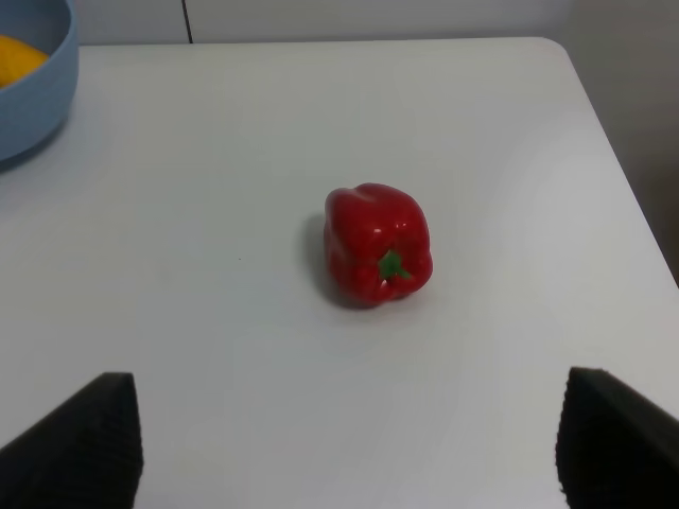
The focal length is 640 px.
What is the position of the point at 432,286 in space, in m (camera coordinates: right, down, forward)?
(0.071, 0.021, 0.477)

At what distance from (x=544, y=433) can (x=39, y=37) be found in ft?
1.715

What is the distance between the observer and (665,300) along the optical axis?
0.466 metres

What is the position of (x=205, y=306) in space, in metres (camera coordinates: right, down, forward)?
(-0.096, 0.035, 0.465)

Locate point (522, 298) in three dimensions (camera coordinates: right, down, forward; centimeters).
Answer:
(13.6, 2.9, 47.0)

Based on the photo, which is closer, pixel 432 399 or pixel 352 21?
pixel 432 399

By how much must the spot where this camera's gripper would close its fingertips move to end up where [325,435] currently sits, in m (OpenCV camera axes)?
(-0.012, 0.080, 0.282)

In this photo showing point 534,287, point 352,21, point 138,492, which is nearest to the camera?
point 138,492

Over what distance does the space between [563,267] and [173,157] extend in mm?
341

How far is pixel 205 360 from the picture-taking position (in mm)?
437

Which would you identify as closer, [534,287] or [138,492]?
[138,492]

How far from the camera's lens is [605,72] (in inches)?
29.62

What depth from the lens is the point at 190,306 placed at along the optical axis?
18.32 inches

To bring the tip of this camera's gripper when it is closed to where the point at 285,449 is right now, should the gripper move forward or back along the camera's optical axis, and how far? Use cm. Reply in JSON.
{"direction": "forward", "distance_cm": 27.7}

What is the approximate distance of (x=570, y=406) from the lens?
0.117 metres

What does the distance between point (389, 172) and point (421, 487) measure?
0.274 m

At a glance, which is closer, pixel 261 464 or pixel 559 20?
pixel 261 464

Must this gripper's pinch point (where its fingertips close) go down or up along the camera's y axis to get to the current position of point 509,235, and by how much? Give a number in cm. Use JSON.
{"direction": "up", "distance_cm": 4.9}

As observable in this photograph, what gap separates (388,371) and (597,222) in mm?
221

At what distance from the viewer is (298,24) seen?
662mm

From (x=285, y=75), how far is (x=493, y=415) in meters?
0.401

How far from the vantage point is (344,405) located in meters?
0.415

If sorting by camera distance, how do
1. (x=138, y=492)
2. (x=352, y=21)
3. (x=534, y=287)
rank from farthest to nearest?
(x=352, y=21), (x=534, y=287), (x=138, y=492)

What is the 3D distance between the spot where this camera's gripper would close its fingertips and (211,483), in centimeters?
29.4

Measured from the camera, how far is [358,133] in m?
0.591

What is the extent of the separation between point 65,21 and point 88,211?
0.522ft

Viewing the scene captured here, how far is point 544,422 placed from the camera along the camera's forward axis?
407 millimetres
